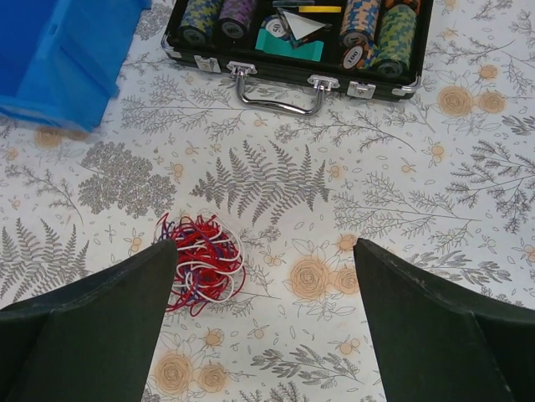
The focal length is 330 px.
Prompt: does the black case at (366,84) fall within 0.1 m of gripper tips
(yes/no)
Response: No.

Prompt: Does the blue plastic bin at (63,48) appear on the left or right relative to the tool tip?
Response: Left.

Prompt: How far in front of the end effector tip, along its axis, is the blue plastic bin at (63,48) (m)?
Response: Roughly 0.241 m.

